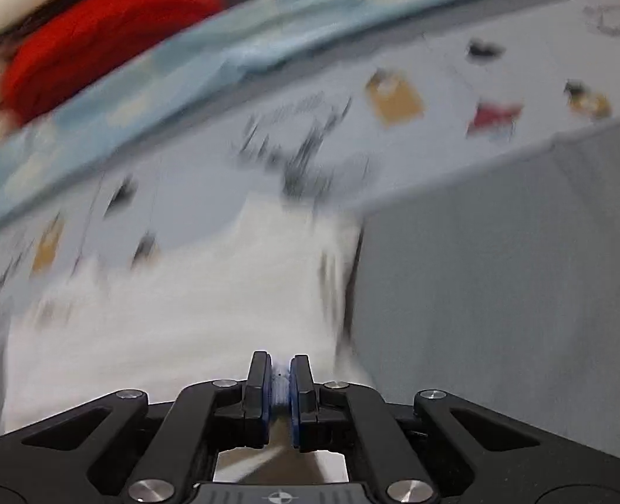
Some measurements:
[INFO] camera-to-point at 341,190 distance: 50.6 centimeters
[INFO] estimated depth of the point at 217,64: 76.8 centimeters
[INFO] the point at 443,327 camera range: 36.4 centimeters
